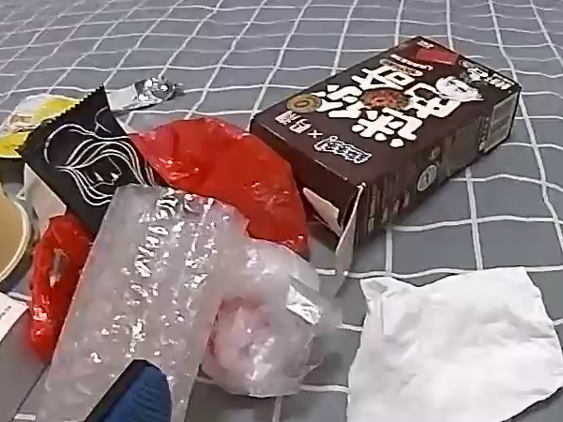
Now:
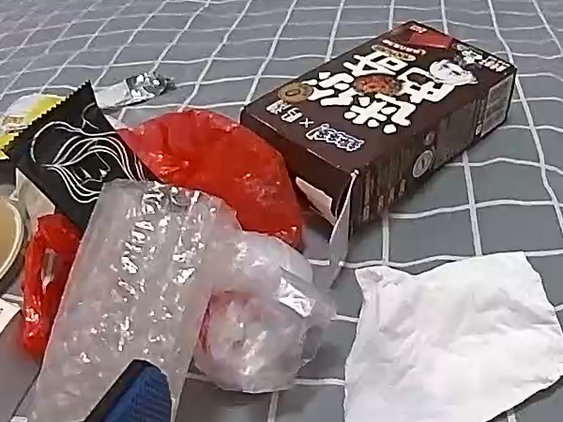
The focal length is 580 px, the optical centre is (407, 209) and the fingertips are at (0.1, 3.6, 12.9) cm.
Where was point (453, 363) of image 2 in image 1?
[454, 373]
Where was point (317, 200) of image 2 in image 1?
[324, 210]
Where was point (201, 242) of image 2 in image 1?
[214, 248]
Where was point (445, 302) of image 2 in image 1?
[447, 314]
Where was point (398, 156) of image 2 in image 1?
[404, 169]
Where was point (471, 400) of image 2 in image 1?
[470, 410]
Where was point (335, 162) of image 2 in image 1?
[343, 174]
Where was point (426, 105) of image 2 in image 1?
[432, 121]
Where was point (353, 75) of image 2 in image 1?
[361, 88]
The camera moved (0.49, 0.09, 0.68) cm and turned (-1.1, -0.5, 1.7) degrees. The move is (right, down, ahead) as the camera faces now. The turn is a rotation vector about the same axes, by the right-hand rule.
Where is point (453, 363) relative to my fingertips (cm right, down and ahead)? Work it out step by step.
In image 1: (454, 373)
Lens distortion: small
Without the rotation = (454, 373) rotated by (1.1, 0.5, -1.7) degrees = (464, 360)
Shift in x = 464 − 453 = 11 px
Pixels from centre = 464 − 407 = 57 px
Depth = (focal length × move right − pixels from centre × move ahead) ÷ shift = (580 × 0.49 − 57 × 0.68) ÷ 11 = (284.2 − 38.76) ÷ 11 = 245.44 ÷ 11 = 22.3 cm
Right of the camera ≈ 1.8 cm
Down from the camera ≈ 6.1 cm
From the fingertips = (right, down, depth) − fingertips = (1.8, 6.1, 22.3) − (0.1, 3.6, 12.9) = (1.7, 2.5, 9.4) cm
Would the fingertips close on that exact spot? no
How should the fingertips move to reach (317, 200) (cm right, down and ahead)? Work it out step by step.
In image 1: (324, 210)
Lens distortion: small
Without the rotation = (324, 210) rotated by (1.1, 0.5, -1.7) degrees = (329, 201)
Shift in x = 329 − 317 = 12 px
Pixels from centre = 329 − 407 = -78 px
Depth = (focal length × move right − pixels from centre × move ahead) ÷ shift = (580 × 0.49 − (-78) × 0.68) ÷ 12 = (284.2 − (-53.04)) ÷ 12 = 337.24 ÷ 12 = 28.1 cm
Right of the camera = (x − centre x) × depth ÷ focal length = (317 − 407) × 28.1 ÷ 580 = -4.4 cm
Down from the camera = (y − centre y) × depth ÷ focal length = (200 − 209) × 28.1 ÷ 580 = -0.4 cm
From the fingertips = (right, down, depth) − fingertips = (-4.4, -0.4, 28.1) − (0.1, 3.6, 12.9) = (-4.5, -4.0, 15.2) cm
Would the fingertips close on that exact spot? no
